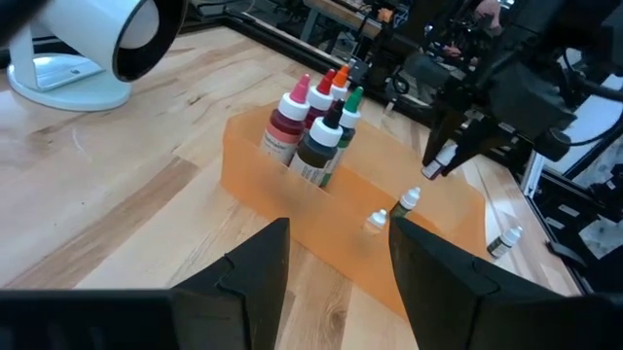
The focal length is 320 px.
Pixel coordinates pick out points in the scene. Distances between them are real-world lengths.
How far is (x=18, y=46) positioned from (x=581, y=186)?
1059mm

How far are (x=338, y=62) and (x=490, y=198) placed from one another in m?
0.49

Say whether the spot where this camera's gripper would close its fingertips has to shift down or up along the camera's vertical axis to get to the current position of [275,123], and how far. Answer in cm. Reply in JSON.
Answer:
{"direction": "up", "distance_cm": 7.2}

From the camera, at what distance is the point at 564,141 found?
0.30 metres

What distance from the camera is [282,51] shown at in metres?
0.77

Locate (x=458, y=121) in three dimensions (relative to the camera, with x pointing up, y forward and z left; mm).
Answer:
(60, 328, -152)

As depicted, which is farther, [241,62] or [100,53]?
[241,62]

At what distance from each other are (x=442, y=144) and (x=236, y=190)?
230 mm

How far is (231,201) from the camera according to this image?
0.32 meters

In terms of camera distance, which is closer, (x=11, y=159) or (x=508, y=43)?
(x=11, y=159)

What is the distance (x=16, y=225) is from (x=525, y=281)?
291 mm

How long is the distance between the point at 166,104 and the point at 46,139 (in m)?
0.14

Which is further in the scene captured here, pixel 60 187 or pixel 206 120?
pixel 206 120

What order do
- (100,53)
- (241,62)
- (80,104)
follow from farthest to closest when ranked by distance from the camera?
(241,62)
(80,104)
(100,53)

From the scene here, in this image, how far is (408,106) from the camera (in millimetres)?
757

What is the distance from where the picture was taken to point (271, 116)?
316 millimetres

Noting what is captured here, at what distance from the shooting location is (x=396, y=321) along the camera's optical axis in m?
0.28

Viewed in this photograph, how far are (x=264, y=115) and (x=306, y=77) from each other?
68mm

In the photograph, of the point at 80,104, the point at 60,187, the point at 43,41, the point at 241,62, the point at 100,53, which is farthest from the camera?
the point at 241,62

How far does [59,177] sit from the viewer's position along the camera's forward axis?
257 mm

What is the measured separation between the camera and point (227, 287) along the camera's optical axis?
6.1cm

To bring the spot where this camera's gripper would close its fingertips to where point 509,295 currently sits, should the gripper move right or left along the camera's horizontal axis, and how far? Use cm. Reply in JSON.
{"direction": "right", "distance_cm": 2.5}

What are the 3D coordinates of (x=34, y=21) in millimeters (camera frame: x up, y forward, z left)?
(139, 277, 247)

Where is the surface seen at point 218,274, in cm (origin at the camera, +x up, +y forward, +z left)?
(-2.0, 6.6, 2.0)

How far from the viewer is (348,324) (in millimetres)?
262

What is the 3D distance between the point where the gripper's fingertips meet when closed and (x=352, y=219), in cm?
16.0

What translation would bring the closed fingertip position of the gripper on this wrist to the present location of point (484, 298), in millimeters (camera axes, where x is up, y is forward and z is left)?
(-3, -54, -20)
